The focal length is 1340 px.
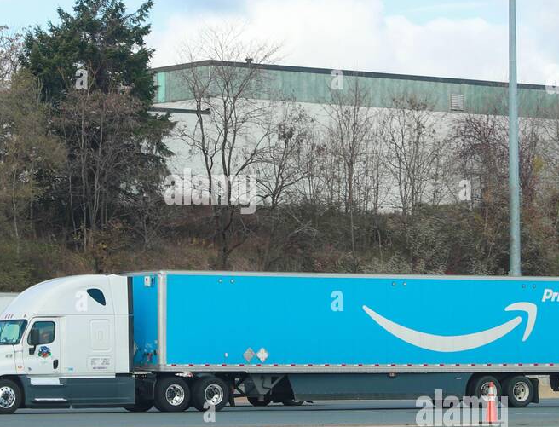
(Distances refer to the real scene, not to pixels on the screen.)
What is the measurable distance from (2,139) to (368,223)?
17281mm

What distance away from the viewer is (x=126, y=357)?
31.9 m

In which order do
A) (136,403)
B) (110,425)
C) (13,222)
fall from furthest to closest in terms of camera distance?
(13,222), (136,403), (110,425)

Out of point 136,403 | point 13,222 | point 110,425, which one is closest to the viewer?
point 110,425

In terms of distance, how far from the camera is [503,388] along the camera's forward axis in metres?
37.0

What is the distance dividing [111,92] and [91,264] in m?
7.28

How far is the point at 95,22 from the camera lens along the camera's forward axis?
57899 millimetres

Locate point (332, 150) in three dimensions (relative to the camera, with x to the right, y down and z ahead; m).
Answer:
(2.44, -2.90, 61.72)

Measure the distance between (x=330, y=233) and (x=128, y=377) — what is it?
29238mm

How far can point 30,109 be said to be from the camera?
178 ft

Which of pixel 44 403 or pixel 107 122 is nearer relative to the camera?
pixel 44 403

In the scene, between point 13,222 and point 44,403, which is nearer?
point 44,403

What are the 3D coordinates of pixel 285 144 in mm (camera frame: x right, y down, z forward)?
(243, -3108, 60356)

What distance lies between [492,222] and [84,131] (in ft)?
61.3

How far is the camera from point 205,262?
57952 mm

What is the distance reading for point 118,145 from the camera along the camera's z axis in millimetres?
55550

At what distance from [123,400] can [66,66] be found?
89.6 ft

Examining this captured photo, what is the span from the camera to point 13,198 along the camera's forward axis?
173 feet

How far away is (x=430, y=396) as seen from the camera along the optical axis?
117 feet

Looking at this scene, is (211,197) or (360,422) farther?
(211,197)

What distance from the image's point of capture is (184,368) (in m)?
32.4

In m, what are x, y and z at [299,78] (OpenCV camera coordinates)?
(1.00, -6.77, 67.48)

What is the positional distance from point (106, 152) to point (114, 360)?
24906 mm
